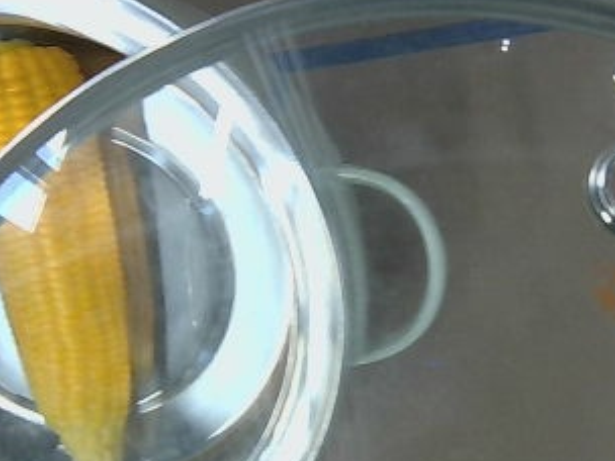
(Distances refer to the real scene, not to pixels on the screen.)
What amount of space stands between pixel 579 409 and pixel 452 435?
0.079m

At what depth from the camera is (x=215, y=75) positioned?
194 millimetres

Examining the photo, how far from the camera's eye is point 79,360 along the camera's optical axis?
305 millimetres

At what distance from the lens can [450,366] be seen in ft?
1.360

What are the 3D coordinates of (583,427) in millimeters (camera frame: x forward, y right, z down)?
(470, 143, 102)

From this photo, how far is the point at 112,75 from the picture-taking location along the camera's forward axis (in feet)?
0.597

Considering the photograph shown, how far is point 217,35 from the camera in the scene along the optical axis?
0.598 ft

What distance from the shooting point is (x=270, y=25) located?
184 millimetres

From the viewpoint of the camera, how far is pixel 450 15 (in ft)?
0.603

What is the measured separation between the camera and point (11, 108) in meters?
0.357

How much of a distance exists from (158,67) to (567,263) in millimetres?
246

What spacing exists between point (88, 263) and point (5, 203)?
96 millimetres

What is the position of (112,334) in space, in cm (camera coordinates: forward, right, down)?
(30.7, -6.3, 3.4)

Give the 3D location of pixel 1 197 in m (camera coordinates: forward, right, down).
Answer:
(0.185, -0.058, -0.006)

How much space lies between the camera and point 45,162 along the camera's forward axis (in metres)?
0.188

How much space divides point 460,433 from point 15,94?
247 mm

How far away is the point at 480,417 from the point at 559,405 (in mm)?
47
